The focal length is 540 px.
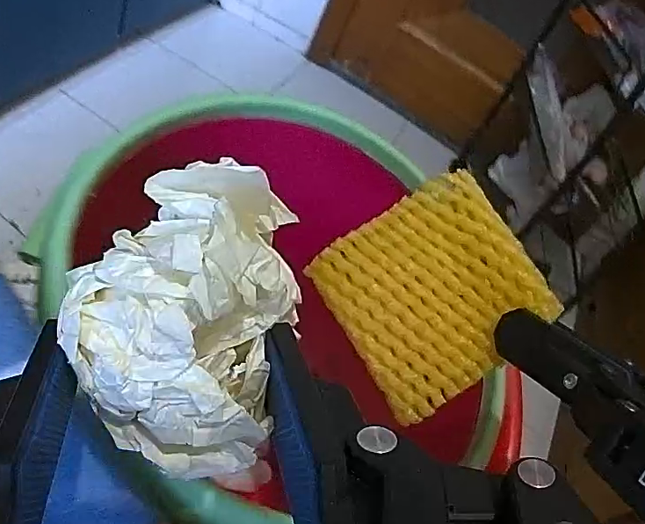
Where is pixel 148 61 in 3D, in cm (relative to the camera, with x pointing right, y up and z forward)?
(-37.4, 44.4, 110.0)

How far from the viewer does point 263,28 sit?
1.342m

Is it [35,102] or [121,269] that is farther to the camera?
[35,102]

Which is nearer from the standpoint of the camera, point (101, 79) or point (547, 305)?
point (547, 305)

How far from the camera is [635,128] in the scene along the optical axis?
105.8 cm

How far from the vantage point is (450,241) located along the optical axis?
0.211m

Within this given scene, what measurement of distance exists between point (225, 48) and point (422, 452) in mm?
1297

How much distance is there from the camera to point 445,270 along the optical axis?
207mm

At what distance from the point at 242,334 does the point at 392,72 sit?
1281mm

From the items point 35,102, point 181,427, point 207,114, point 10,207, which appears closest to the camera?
point 181,427

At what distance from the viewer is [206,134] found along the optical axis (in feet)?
0.970

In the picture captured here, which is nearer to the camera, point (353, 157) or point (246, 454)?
point (246, 454)

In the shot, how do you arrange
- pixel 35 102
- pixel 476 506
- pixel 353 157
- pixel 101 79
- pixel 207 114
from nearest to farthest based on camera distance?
1. pixel 476 506
2. pixel 207 114
3. pixel 353 157
4. pixel 35 102
5. pixel 101 79

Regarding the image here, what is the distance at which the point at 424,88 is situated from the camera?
4.182ft

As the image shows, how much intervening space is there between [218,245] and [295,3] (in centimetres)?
131.5

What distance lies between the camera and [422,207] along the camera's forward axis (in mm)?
216

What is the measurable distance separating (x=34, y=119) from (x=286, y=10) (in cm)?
71.7

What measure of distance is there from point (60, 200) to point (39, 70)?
83.5 cm

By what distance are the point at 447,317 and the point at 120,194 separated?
0.167 m

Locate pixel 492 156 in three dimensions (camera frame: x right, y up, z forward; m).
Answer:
(0.414, 0.235, 1.237)

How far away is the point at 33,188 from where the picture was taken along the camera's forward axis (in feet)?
2.661

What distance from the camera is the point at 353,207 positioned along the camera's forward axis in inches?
13.95

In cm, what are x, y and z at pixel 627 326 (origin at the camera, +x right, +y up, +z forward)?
(61.4, -14.1, 94.9)
